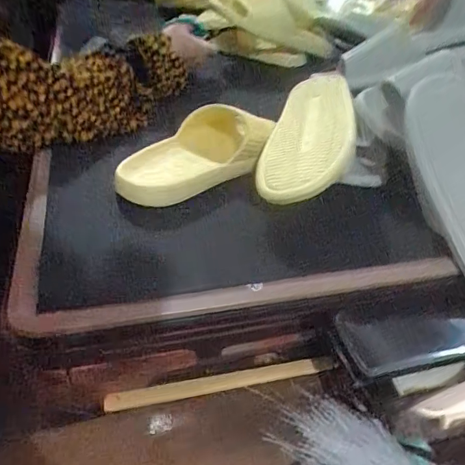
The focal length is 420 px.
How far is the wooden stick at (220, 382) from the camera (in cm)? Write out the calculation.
Edges: (103, 403), (335, 362)
Real size: about 23.1 cm
Size in pixels = sqrt((335 - 103)^2 + (403 - 362)^2) = 236 px
Distance from the camera = focal length * real size / size in pixels = 420 * 23.1 / 236 = 41.1 cm
